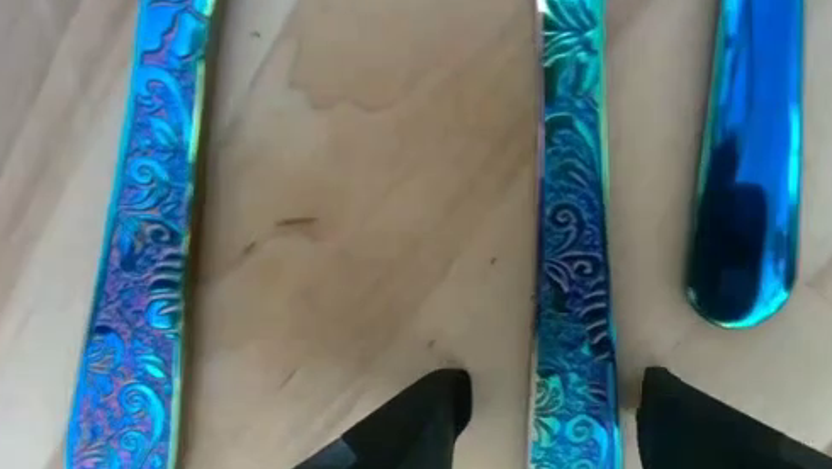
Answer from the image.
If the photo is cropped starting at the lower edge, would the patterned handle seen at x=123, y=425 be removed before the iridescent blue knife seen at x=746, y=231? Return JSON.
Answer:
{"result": "yes"}
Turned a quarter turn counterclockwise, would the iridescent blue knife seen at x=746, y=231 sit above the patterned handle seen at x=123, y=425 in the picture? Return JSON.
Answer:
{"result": "yes"}
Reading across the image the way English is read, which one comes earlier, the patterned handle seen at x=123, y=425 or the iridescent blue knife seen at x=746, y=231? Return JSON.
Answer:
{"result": "the patterned handle"}
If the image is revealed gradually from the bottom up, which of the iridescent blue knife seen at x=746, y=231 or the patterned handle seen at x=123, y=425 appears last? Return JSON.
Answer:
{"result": "the iridescent blue knife"}
